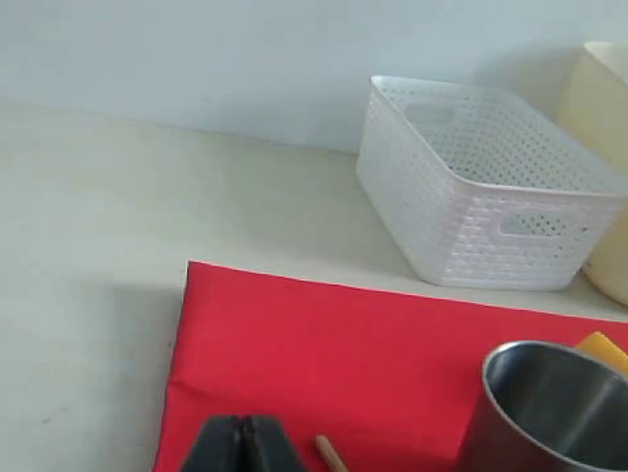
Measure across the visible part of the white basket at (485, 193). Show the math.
Actual span: about 22.0 cm
Opposite edges: (357, 171), (622, 209)
Apparent span = sqrt((622 - 357)^2 + (209 - 171)^2) = 268 px
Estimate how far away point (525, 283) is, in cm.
50.1
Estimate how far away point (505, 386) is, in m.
0.317
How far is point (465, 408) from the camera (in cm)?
38.1
